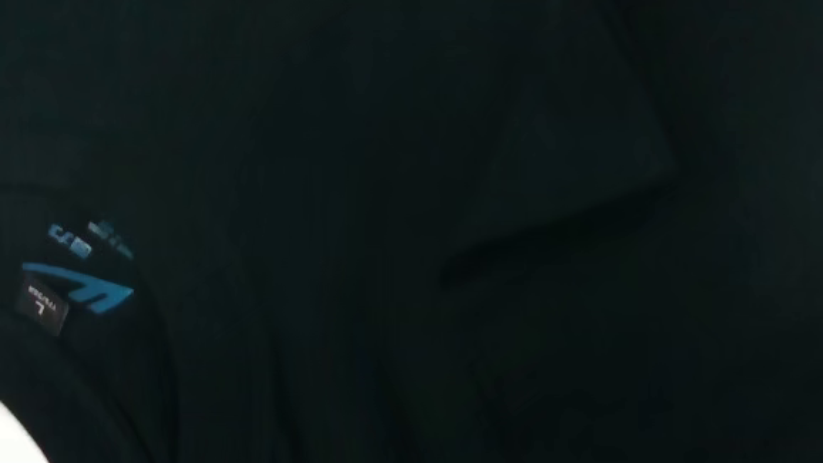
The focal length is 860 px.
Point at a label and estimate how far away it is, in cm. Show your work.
Pixel: (39, 304)
Edge pixels: (33, 319), (52, 290)
Size in the image = √((52 − 33)² + (319 − 290)²) = 35 px
Real size ≈ 1.1 cm
Depth = focal length × real size ÷ size in the image = 860 × 1.1 ÷ 35 = 27.0 cm
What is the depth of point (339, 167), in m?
0.256
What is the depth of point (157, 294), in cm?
26.2
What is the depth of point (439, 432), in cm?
23.3
